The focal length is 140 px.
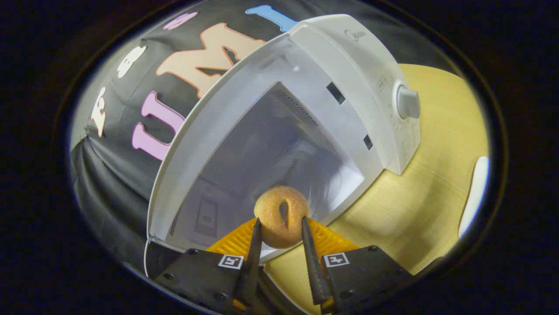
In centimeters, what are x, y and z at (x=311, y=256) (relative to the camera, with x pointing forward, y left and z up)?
(7.2, -2.1, -7.3)

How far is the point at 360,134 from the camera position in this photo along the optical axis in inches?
5.20

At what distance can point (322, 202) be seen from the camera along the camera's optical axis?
7.84 inches

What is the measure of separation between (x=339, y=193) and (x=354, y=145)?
0.286ft

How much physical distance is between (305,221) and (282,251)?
0.532ft

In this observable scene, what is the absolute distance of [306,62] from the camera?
0.084 meters

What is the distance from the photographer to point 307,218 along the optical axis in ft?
0.428

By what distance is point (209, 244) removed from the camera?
18.2cm

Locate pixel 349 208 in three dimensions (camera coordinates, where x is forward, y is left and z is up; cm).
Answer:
(20.3, -11.6, -9.2)

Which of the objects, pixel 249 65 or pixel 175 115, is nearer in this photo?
pixel 249 65

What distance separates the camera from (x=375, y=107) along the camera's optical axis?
0.301 ft

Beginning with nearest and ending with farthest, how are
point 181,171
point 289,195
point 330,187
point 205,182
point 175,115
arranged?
point 181,171 → point 289,195 → point 330,187 → point 205,182 → point 175,115

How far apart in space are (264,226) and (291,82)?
14.3cm

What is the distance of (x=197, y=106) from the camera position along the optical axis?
76 mm

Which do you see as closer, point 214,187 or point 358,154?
point 358,154

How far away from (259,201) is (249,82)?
4.87 inches

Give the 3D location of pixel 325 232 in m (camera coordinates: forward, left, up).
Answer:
(0.102, -0.039, -0.071)

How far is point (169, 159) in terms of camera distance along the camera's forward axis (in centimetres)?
8.4

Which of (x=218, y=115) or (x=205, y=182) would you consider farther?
(x=205, y=182)

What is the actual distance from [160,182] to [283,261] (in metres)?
0.266

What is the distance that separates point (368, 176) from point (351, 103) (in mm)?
121

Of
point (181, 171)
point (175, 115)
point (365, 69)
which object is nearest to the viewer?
point (365, 69)

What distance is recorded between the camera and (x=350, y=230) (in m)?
0.177
